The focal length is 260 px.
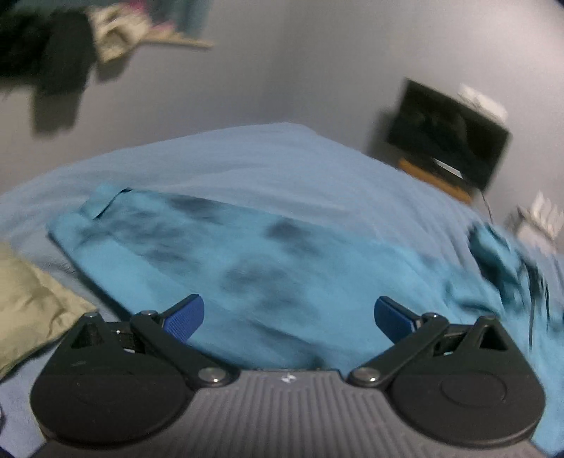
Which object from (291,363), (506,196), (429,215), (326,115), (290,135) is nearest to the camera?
(291,363)

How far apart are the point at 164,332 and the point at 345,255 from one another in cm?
27.6

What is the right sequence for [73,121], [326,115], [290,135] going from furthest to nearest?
[326,115] > [73,121] > [290,135]

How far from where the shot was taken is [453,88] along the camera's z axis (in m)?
1.30

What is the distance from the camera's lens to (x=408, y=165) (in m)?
1.44

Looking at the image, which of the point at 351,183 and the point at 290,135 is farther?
the point at 290,135

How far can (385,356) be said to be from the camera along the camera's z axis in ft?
0.23

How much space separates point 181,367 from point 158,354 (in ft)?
0.05

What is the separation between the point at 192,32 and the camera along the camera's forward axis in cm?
128.9

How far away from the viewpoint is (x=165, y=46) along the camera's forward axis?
1.22m

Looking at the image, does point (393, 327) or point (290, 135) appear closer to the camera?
point (393, 327)

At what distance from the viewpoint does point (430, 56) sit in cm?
128.7

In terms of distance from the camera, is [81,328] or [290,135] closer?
[81,328]

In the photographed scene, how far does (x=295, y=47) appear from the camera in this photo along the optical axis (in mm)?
1750

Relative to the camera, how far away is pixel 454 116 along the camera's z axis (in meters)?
1.26

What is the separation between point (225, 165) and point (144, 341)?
0.49m

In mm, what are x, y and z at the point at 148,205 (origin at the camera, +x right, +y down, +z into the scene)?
(-192, -51, 336)

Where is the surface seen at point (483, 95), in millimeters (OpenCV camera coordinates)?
(1346, -991, 1200)

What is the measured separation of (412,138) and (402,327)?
1.72 metres

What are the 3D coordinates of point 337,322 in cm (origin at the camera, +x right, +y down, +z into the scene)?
(5.3, 8.0, 25.3)

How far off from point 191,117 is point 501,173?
7.343 ft

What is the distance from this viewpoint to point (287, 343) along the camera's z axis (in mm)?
204

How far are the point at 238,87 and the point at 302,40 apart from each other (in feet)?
2.20
